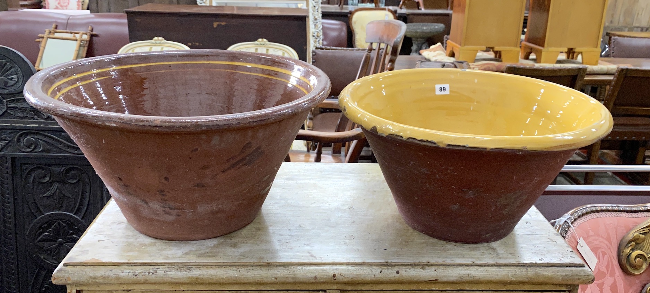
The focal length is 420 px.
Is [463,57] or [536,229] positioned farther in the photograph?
[463,57]

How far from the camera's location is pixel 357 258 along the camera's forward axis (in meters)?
0.66

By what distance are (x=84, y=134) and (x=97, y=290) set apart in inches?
10.0

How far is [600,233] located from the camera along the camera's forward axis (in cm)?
99

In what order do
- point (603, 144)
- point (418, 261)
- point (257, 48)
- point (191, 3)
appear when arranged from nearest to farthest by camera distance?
point (418, 261)
point (257, 48)
point (603, 144)
point (191, 3)

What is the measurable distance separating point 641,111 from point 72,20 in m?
3.87

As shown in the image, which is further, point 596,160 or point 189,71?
point 596,160

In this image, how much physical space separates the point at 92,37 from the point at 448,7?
354cm

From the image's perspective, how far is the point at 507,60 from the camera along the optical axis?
2445 millimetres

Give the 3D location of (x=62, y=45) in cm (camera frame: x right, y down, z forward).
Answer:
(-191, -74, 307)

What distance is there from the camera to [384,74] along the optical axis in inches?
31.9

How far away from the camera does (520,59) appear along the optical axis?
271 centimetres

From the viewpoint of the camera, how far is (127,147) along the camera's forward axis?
0.54 metres

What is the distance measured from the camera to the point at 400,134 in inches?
22.0

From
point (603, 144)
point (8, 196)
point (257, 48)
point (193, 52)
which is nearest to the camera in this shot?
point (193, 52)

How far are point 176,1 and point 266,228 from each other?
305 centimetres

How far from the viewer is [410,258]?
2.18ft

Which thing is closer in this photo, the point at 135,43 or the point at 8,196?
the point at 8,196

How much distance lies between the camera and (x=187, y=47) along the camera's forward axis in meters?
2.25

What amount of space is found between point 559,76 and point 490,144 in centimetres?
181

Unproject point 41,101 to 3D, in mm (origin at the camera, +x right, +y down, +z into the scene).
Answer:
(-360, -57, 537)

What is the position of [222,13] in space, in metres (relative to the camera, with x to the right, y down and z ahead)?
(-0.54, -0.70, 2.21)

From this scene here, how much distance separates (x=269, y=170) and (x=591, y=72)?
2403 millimetres
